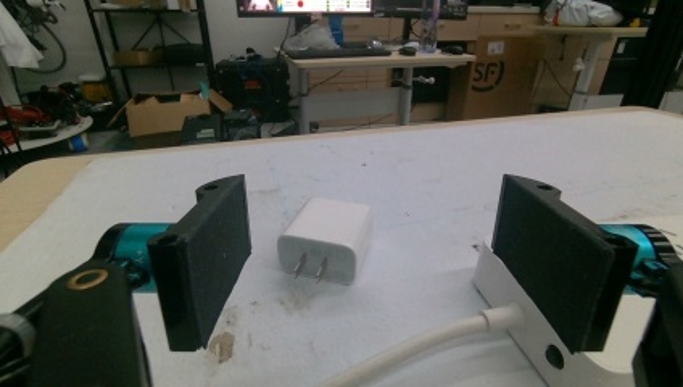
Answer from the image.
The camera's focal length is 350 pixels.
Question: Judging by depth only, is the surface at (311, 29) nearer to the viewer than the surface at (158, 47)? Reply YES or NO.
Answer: YES.

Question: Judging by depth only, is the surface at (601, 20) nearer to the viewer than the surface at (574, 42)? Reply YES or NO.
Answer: YES.

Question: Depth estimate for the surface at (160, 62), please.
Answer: Its depth is about 2.6 m.

